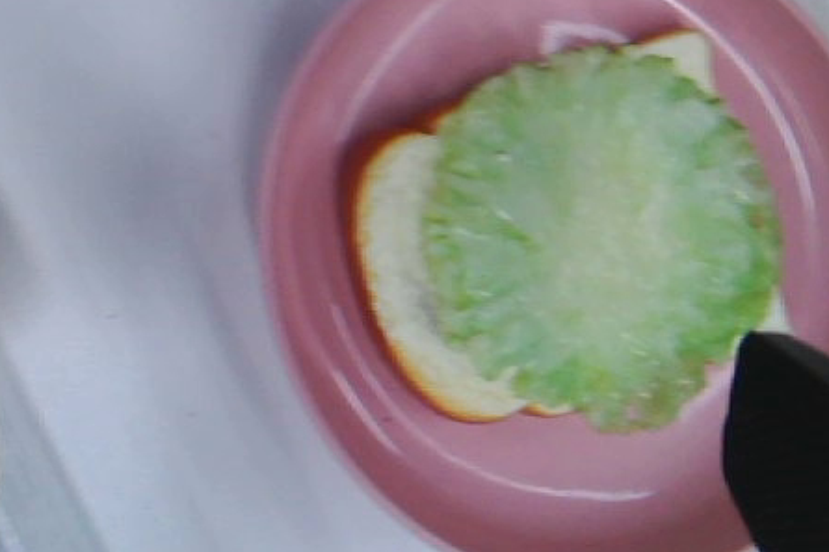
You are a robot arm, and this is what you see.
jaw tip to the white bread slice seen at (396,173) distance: 6.4 in
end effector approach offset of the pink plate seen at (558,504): 5.5 in
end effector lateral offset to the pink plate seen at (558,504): Right 2.6 in
